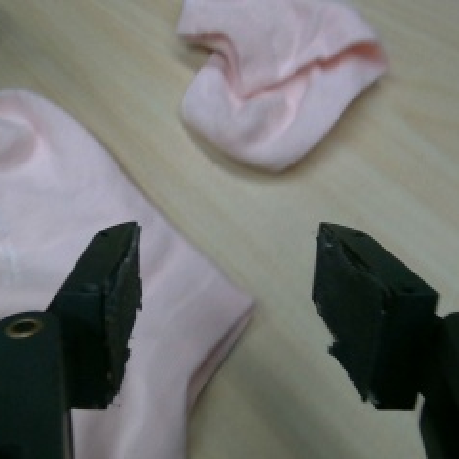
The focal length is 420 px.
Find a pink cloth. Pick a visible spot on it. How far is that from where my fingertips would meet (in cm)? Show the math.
Where the fingertips would meet: pixel (225, 261), depth ≈ 11.2 cm
Pink cloth: pixel (295, 62), depth ≈ 18.6 cm
Forward = object depth - fingertip depth = 18.6 - 11.2 = 7.4 cm
Right of the fingertips ≈ 3.8 cm
Down from the fingertips ≈ -8.4 cm
Straight-line distance = √(forward² + right² + down²) = √(7.4² + 3.8² + (-8.4)²) = 11.8 cm
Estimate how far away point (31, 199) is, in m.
0.18
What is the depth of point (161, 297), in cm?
15.6
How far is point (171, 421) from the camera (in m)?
0.14
